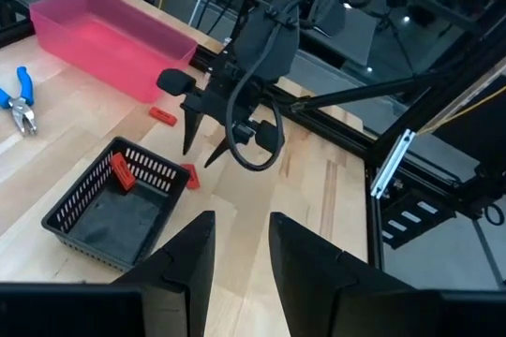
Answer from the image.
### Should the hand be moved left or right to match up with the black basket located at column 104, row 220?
left

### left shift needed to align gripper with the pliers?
yes

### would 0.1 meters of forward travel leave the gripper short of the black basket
yes

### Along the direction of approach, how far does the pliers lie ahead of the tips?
0.344 meters

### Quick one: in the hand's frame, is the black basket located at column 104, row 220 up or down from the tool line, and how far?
down 0.135 meters

